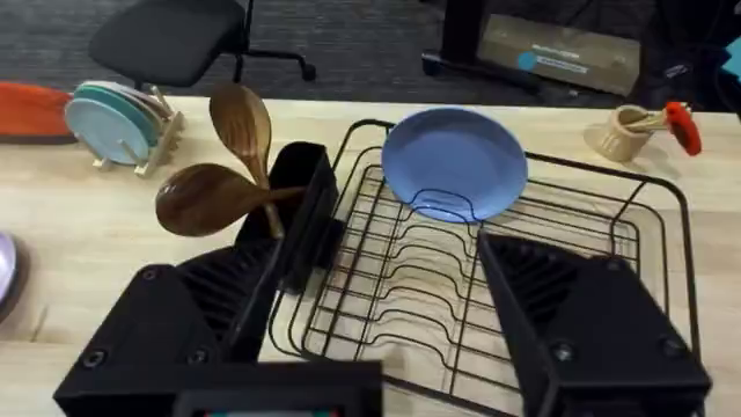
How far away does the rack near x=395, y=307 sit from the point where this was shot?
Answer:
0.52 meters
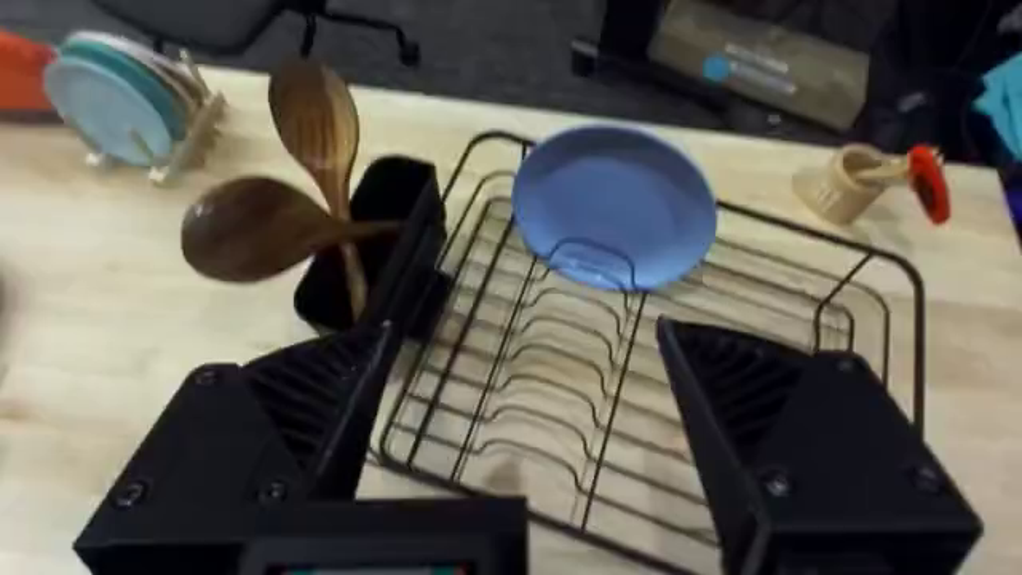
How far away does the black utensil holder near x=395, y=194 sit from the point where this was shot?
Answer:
0.50 meters
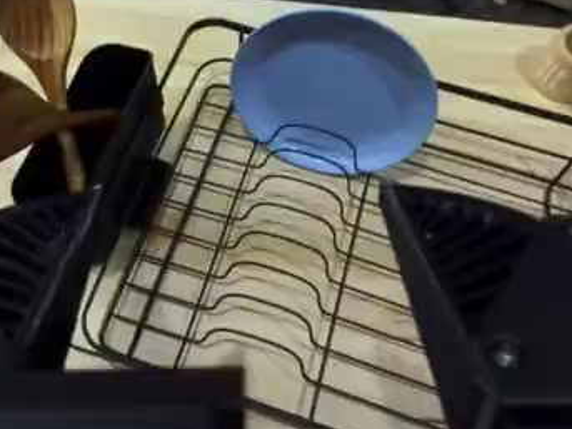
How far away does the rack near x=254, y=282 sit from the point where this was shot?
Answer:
0.53 meters
